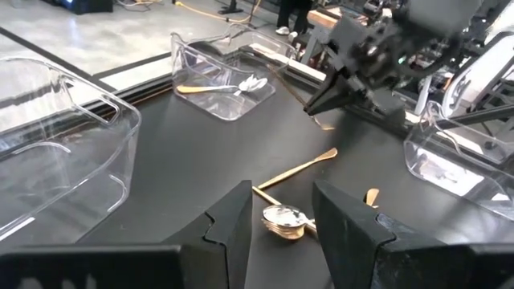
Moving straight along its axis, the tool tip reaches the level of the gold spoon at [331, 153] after 365 millimetres.
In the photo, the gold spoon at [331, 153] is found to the right of the gripper.
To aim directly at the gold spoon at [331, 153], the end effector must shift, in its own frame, down.
